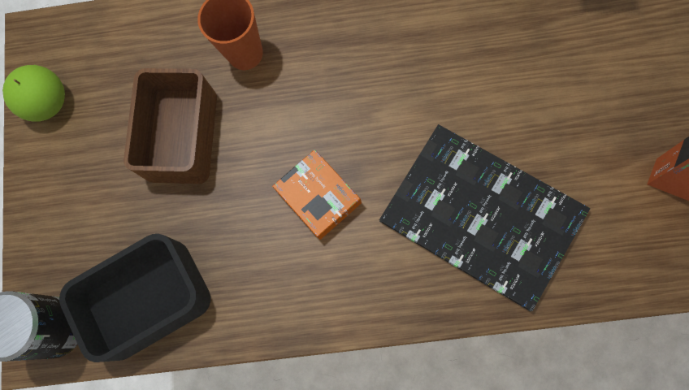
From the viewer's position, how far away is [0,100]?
161.8 cm

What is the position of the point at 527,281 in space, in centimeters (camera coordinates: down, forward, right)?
(10.1, 74.1, 21.3)

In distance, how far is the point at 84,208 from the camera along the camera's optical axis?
0.819 metres

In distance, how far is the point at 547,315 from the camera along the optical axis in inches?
29.24

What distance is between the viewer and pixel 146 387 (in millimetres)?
1431

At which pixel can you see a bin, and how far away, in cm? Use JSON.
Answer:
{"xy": [134, 299], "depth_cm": 78.4}

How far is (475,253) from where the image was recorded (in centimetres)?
75.4

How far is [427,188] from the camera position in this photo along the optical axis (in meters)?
0.775

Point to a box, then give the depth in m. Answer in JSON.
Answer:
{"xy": [317, 194], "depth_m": 0.769}

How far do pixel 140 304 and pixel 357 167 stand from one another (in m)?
0.315

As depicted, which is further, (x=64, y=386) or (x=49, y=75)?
(x=64, y=386)

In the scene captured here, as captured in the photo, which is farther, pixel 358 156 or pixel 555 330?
pixel 555 330

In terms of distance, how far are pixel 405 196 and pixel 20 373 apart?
1.693 ft

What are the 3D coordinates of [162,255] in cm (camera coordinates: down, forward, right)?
(7.5, 79.3, -22.7)

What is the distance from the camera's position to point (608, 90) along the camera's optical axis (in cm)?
79.5

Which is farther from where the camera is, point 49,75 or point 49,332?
point 49,75

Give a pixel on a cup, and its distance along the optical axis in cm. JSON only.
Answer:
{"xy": [229, 27], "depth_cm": 81.8}

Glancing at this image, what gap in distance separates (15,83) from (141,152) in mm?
176

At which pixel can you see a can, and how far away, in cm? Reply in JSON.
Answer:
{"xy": [32, 327], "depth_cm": 67.8}

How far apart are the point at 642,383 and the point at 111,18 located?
1.238 metres

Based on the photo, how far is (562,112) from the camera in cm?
79.4
